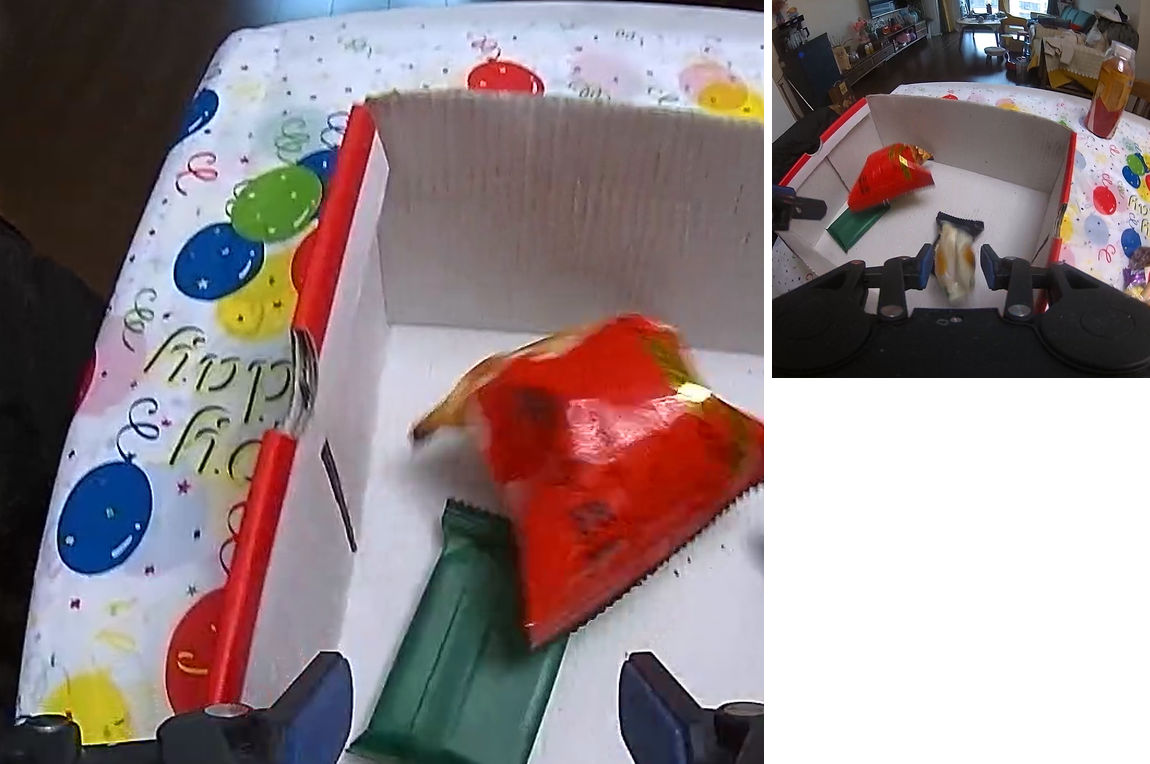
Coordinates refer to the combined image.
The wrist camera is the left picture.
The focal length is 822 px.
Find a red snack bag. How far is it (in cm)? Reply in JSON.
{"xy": [605, 475], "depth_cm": 22.6}
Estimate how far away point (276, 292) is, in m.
0.33
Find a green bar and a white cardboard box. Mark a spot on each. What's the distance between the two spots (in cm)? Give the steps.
Green bar: at (469, 676), depth ~ 23.9 cm
White cardboard box: at (714, 229), depth ~ 26.3 cm
Difference across the image ~ 16.6 cm
Depth difference = 26.3 - 23.9 = 2.4 cm
Distance = sqrt(difference across the image**2 + depth difference**2) = sqrt(16.6**2 + 2.4**2) = 16.8 cm
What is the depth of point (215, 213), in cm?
35.0
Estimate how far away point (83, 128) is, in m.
1.53
